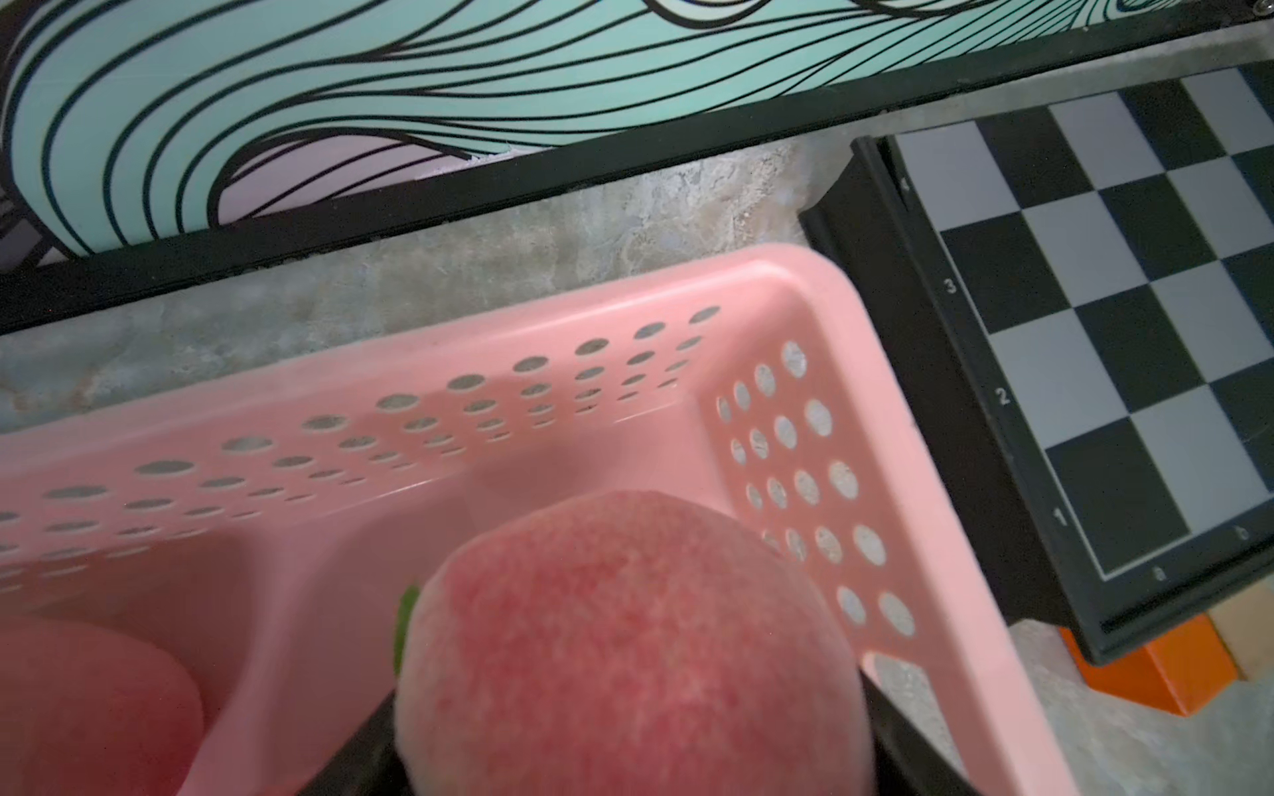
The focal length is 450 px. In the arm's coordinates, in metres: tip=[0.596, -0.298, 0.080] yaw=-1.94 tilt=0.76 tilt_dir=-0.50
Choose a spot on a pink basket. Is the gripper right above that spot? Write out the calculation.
Pink basket: pixel (227, 518)
Going straight down, the gripper lands at: (607, 611)
Offset right in the picture ~ -0.115 m
Offset up in the picture ~ 0.029 m
Picture right, in the arm's axes = (cos(yaw), sin(yaw)) = (cos(-1.94), sin(-1.94)) = (-0.361, -0.933)
Picture up, in the arm's axes = (-sin(yaw), cos(yaw)) = (0.933, -0.361)
Move = offset right * picture right + offset up * picture up = -0.115 * (-0.361, -0.933) + 0.029 * (0.933, -0.361) = (0.069, 0.097) m
New position = tip + move = (0.596, -0.298) + (0.069, 0.097) = (0.665, -0.201) m
Length of the move = sqrt(0.069**2 + 0.097**2) = 0.119 m
Lined up (within 0.02 m)? 0.119 >= 0.02, so no
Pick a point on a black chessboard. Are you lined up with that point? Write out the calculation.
Black chessboard: pixel (1095, 208)
Going straight down, the gripper lands at: (607, 611)
Offset right in the picture ~ 0.188 m
Offset up in the picture ~ 0.140 m
Picture right, in the arm's axes = (cos(yaw), sin(yaw)) = (cos(-1.94), sin(-1.94)) = (-0.361, -0.933)
Picture up, in the arm's axes = (-sin(yaw), cos(yaw)) = (0.933, -0.361)
Move = offset right * picture right + offset up * picture up = 0.188 * (-0.361, -0.933) + 0.140 * (0.933, -0.361) = (0.063, -0.226) m
New position = tip + move = (0.596, -0.298) + (0.063, -0.226) = (0.659, -0.524) m
Length of the move = sqrt(0.063**2 + (-0.226)**2) = 0.235 m
Lined up (within 0.02 m)? 0.235 >= 0.02, so no
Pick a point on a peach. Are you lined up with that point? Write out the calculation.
Peach: pixel (126, 703)
Going straight down, the gripper lands at: (607, 611)
Offset right in the picture ~ -0.121 m
Offset up in the picture ~ -0.012 m
Picture right, in the arm's axes = (cos(yaw), sin(yaw)) = (cos(-1.94), sin(-1.94)) = (-0.361, -0.933)
Picture up, in the arm's axes = (-sin(yaw), cos(yaw)) = (0.933, -0.361)
Move = offset right * picture right + offset up * picture up = -0.121 * (-0.361, -0.933) + (-0.012) * (0.933, -0.361) = (0.032, 0.117) m
New position = tip + move = (0.596, -0.298) + (0.032, 0.117) = (0.628, -0.181) m
Length of the move = sqrt(0.032**2 + 0.117**2) = 0.121 m
Lined up (within 0.02 m)? 0.121 >= 0.02, so no
